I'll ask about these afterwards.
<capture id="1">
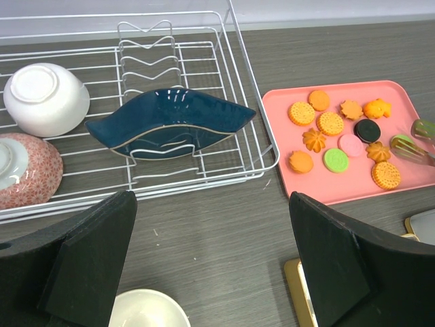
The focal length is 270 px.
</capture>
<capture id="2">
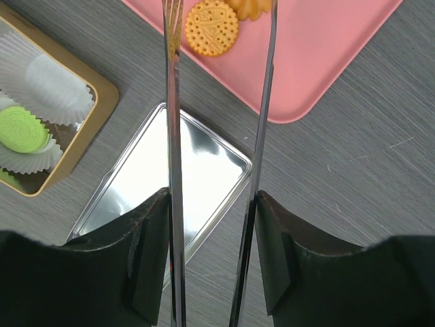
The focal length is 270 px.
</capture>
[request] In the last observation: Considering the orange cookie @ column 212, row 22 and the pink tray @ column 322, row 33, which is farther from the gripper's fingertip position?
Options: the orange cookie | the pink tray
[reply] the pink tray
